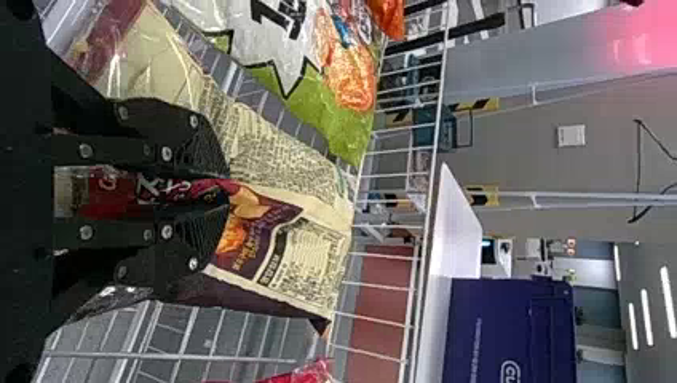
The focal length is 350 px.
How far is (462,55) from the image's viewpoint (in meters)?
2.196

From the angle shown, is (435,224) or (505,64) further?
(505,64)

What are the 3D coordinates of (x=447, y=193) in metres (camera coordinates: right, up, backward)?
(0.345, -0.013, -1.148)

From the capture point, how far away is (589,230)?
2.045 m

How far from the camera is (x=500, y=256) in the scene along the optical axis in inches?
112.42

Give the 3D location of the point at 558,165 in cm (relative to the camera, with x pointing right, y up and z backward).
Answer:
(117.0, 13.6, -188.0)

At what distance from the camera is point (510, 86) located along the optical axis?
2210 mm

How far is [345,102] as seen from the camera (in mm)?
305

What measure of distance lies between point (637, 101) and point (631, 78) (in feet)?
0.521

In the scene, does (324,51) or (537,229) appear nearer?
(324,51)

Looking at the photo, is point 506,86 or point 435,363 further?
point 506,86

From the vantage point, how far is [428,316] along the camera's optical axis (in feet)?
3.188

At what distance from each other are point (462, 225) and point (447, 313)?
13.22 inches

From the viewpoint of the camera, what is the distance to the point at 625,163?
171.2 centimetres

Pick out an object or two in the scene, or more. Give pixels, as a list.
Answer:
- bag [280,198]

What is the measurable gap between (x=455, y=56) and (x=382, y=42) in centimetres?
208.4

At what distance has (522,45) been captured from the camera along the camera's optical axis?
2018mm

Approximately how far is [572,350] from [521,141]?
1.454m
